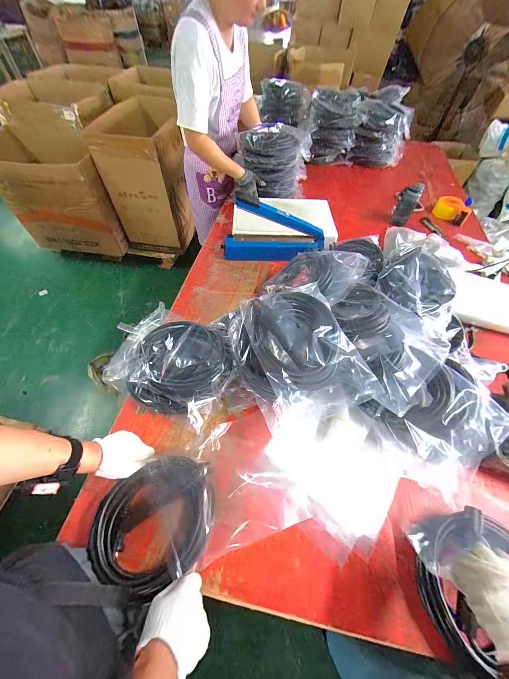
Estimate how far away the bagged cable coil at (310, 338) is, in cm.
64.3
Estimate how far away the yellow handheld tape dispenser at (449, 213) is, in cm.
121.3
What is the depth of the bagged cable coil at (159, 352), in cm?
71.2
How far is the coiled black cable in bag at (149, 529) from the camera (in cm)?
52.1
